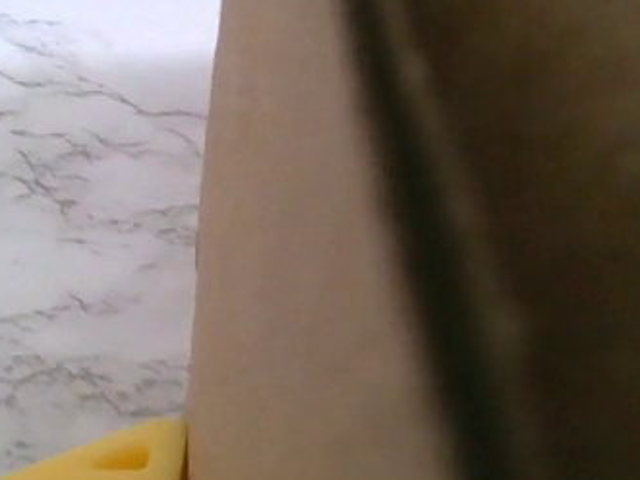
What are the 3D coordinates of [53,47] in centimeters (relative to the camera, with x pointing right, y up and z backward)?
(-8.8, 6.3, -23.9)

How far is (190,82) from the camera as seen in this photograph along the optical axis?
0.242 meters

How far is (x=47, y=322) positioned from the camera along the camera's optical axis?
18.2cm

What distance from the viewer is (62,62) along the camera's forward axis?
236 millimetres

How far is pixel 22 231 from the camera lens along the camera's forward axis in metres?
0.196

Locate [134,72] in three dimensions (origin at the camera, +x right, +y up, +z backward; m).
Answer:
(-0.060, 0.054, -0.239)

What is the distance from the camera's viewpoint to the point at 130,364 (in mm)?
180

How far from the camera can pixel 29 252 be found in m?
0.192

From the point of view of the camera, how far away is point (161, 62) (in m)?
0.245

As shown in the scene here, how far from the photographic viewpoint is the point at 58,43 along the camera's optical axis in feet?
0.789

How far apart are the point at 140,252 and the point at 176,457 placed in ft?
0.418

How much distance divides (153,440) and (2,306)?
0.383ft

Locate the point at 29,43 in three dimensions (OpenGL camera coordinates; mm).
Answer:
(-95, 65, -238)

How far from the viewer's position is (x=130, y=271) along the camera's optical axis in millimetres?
196
